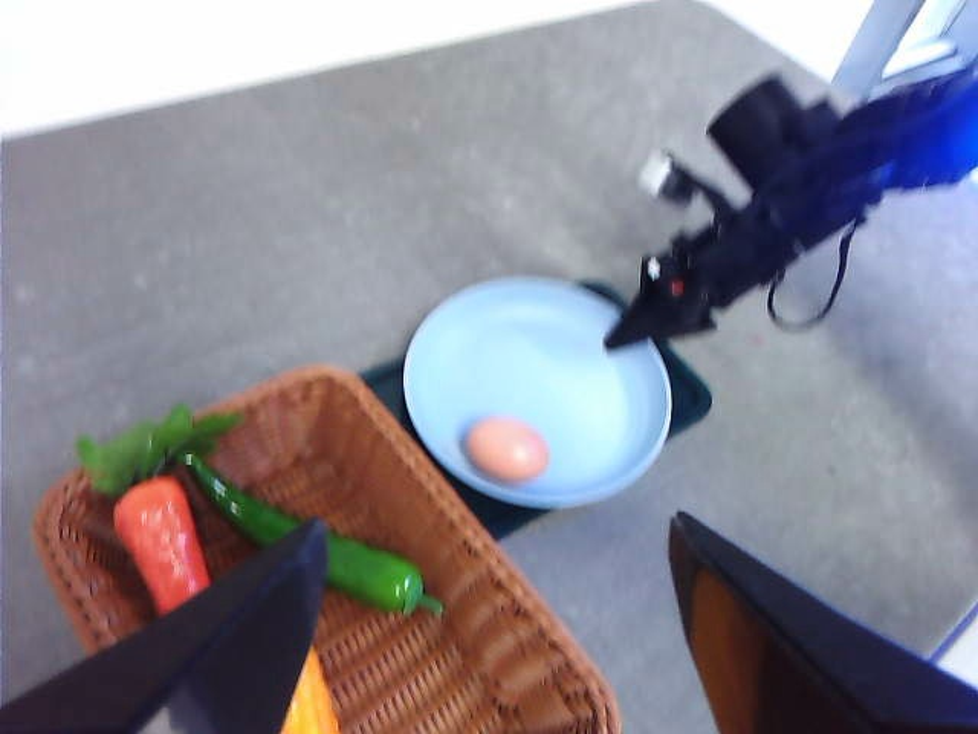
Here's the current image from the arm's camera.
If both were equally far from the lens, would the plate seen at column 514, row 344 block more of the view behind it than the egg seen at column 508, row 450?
yes
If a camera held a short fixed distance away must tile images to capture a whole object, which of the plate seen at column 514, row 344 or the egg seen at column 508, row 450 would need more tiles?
the plate
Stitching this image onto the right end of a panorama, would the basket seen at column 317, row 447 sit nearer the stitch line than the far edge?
yes
